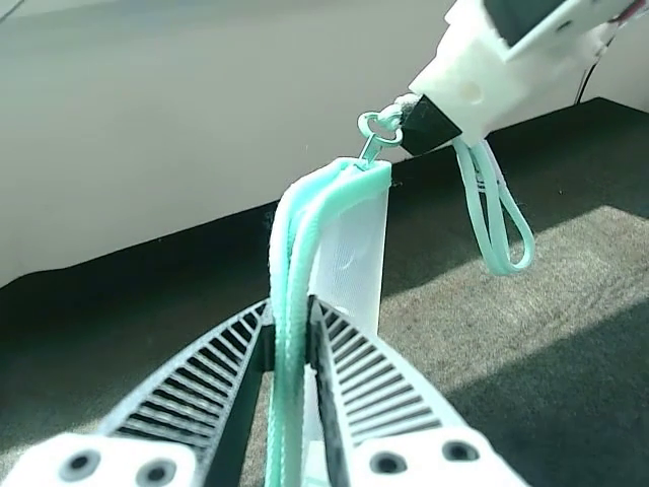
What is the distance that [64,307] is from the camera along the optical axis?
16.49 inches

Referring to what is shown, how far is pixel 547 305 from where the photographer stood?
39.0 centimetres

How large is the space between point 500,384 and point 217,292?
24.6 cm

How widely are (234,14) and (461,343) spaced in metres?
0.330

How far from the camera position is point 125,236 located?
476 mm

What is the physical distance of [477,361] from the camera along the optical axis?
35.2 centimetres

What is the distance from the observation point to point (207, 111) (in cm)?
44.3

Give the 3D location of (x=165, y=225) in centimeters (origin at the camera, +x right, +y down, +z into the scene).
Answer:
(-15.5, -1.2, 48.6)

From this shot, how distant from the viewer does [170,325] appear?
397mm

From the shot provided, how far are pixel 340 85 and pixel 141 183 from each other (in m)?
0.225

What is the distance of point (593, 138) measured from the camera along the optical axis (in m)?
0.589

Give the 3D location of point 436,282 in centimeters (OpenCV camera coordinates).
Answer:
(11.1, 4.1, 41.6)

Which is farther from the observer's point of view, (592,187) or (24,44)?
(592,187)

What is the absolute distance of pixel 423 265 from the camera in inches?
17.09

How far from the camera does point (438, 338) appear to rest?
0.370 meters

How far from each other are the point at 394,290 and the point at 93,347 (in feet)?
0.855

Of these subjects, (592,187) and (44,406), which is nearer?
(44,406)

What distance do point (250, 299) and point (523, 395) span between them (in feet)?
0.751

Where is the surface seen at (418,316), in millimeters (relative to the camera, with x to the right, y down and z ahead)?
(88, 66, 388)

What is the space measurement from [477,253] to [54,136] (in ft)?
1.295

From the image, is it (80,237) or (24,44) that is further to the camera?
(80,237)
